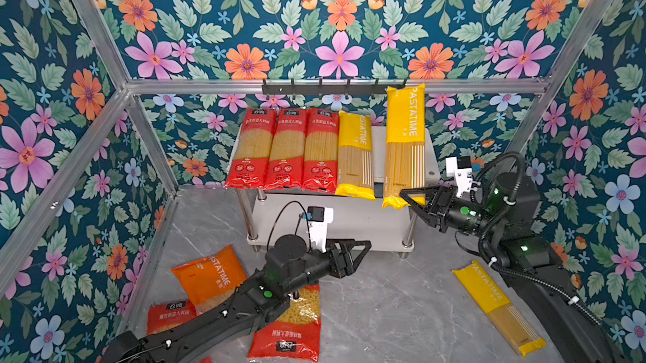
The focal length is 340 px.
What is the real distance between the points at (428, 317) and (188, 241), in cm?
77.2
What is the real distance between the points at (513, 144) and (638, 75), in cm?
39.5
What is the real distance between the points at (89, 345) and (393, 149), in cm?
88.6
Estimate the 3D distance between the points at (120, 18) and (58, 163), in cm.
39.1
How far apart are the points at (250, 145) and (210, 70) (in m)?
0.294
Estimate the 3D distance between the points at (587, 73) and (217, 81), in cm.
96.7
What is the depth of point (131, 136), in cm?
102.3
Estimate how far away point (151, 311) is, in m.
0.911
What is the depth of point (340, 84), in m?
0.940
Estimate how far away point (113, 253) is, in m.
0.939
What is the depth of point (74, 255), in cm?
79.6
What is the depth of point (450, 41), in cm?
87.4
